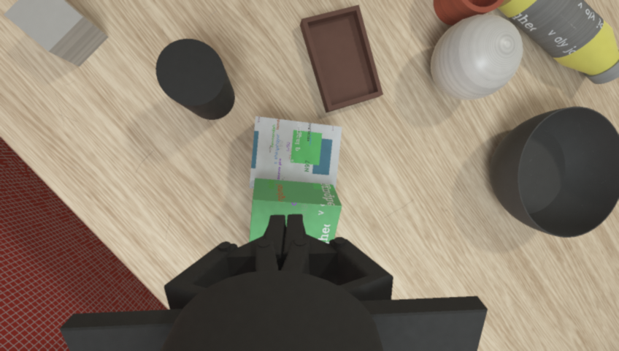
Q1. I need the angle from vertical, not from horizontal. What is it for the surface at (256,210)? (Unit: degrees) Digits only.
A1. 68

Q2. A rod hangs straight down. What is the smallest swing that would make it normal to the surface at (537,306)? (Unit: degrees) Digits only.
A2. 0

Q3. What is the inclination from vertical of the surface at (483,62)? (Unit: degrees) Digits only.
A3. 54

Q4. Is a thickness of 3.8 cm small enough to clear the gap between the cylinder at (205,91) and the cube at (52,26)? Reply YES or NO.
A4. YES

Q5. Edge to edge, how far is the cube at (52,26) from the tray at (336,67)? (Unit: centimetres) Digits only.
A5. 15.2

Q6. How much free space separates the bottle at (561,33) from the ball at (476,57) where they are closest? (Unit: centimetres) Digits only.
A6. 3.7

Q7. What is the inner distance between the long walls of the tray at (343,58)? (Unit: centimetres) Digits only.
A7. 4.5

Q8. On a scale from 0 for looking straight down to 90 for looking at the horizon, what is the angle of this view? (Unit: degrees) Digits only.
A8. 11

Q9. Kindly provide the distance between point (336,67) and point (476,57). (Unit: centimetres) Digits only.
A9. 10.9

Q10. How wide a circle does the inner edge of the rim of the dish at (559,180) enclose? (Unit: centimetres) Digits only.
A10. 11.3

